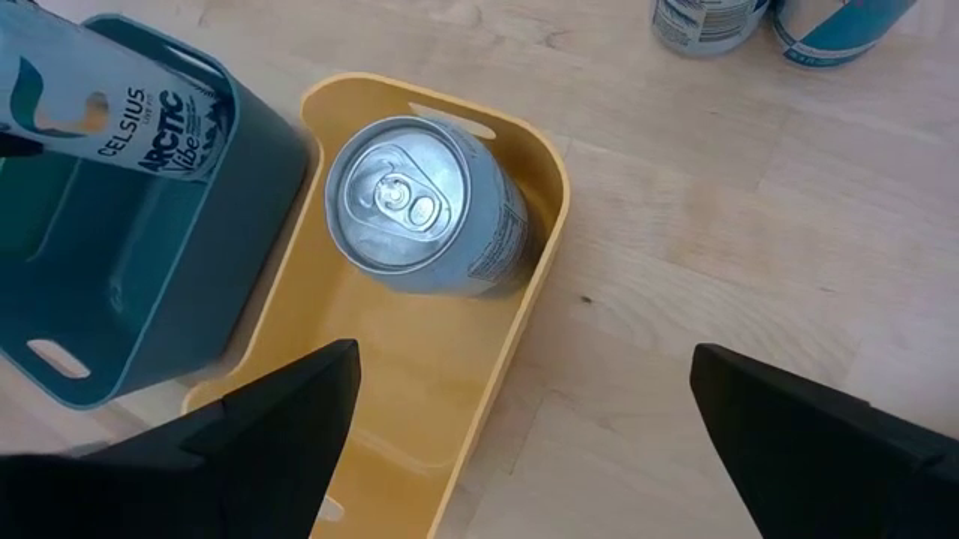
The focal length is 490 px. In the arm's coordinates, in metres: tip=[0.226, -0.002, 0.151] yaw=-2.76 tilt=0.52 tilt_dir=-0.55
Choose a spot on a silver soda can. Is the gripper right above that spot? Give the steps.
Silver soda can: at (427, 217)
Where the gripper would land: (597, 323)
Offset right in the picture ≈ -0.044 m
Offset up in the picture ≈ 0.039 m
Picture right, in the arm's axes = (cos(yaw), sin(yaw)) = (cos(-2.76), sin(-2.76)) = (-0.928, -0.372)
Picture up, in the arm's axes = (-sin(yaw), cos(yaw)) = (0.372, -0.928)
Move = offset right * picture right + offset up * picture up = -0.044 * (-0.928, -0.372) + 0.039 * (0.372, -0.928) = (0.055, -0.020) m
Goal = tip + move = (0.226, -0.002) + (0.055, -0.020) = (0.281, -0.022) m
Distance to move = sqrt(0.055^2 + (-0.020)^2) = 0.059 m
Lined up (within 0.02 m)? 0.059 >= 0.02, so no
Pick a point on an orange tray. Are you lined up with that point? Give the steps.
Orange tray: at (438, 342)
Where the gripper would land: (597, 323)
Offset right in the picture ≈ -0.091 m
Offset up in the picture ≈ -0.013 m
Picture right, in the arm's axes = (cos(yaw), sin(yaw)) = (cos(-2.76), sin(-2.76)) = (-0.928, -0.372)
Picture up, in the arm's axes = (-sin(yaw), cos(yaw)) = (0.372, -0.928)
Move = offset right * picture right + offset up * picture up = -0.091 * (-0.928, -0.372) + (-0.013) * (0.372, -0.928) = (0.080, 0.046) m
Goal = tip + move = (0.226, -0.002) + (0.080, 0.046) = (0.306, 0.044) m
Distance to move = sqrt(0.080^2 + 0.046^2) = 0.092 m
Lined up (within 0.02 m)? 0.092 >= 0.02, so no
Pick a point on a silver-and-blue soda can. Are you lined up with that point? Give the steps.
Silver-and-blue soda can: at (95, 102)
Where the gripper would land: (597, 323)
Offset right in the picture ≈ -0.188 m
Offset up in the picture ≈ 0.092 m
Picture right, in the arm's axes = (cos(yaw), sin(yaw)) = (cos(-2.76), sin(-2.76)) = (-0.928, -0.372)
Picture up, in the arm's axes = (-sin(yaw), cos(yaw)) = (0.372, -0.928)
Move = offset right * picture right + offset up * picture up = -0.188 * (-0.928, -0.372) + 0.092 * (0.372, -0.928) = (0.209, -0.015) m
Goal = tip + move = (0.226, -0.002) + (0.209, -0.015) = (0.435, -0.017) m
Distance to move = sqrt(0.209^2 + (-0.015)^2) = 0.210 m
Lined up (within 0.02 m)? 0.210 >= 0.02, so no
